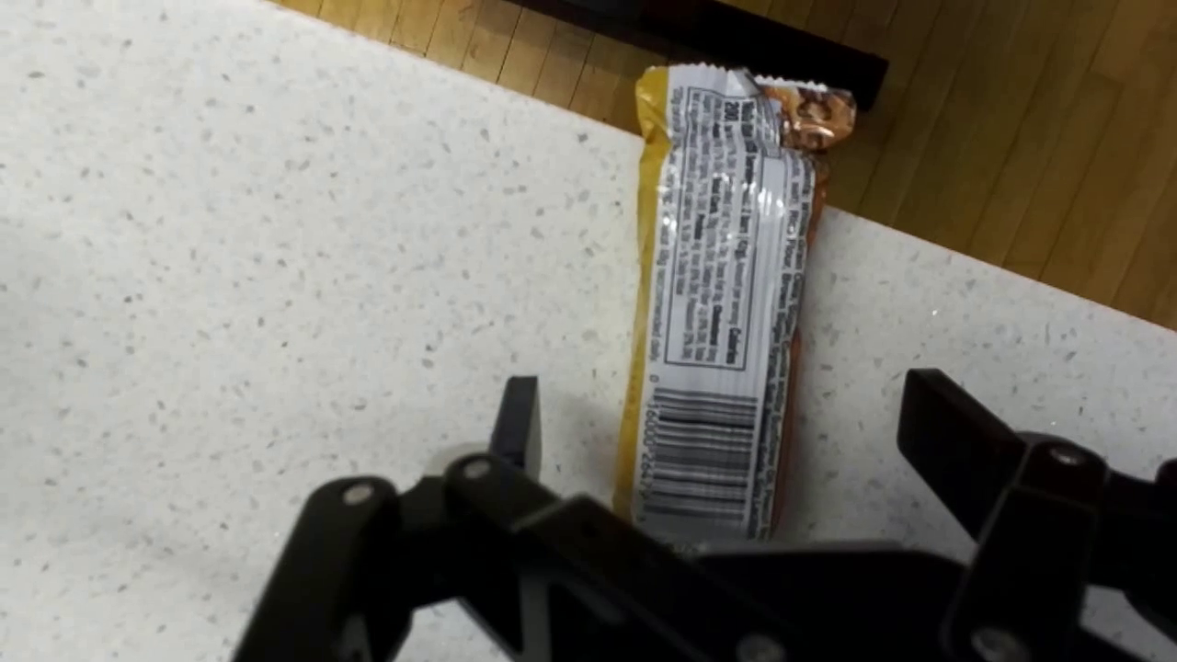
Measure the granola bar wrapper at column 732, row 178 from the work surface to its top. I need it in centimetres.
Approximately 2.8 cm
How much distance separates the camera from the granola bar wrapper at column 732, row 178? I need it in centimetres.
Approximately 15.7 cm
